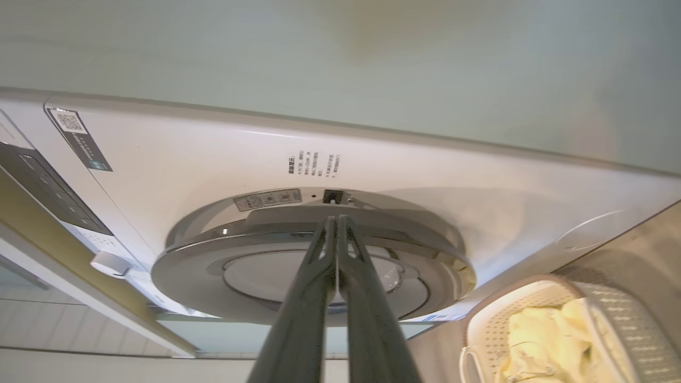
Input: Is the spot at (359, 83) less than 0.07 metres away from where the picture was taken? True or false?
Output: False
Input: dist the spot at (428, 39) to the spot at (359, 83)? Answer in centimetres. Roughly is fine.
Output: 5 centimetres
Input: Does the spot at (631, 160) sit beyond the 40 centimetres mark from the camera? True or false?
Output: False
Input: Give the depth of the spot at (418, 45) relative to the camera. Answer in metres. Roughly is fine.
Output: 0.16 metres
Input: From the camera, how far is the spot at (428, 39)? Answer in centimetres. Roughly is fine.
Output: 15 centimetres
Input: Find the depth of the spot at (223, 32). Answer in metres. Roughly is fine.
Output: 0.15 metres
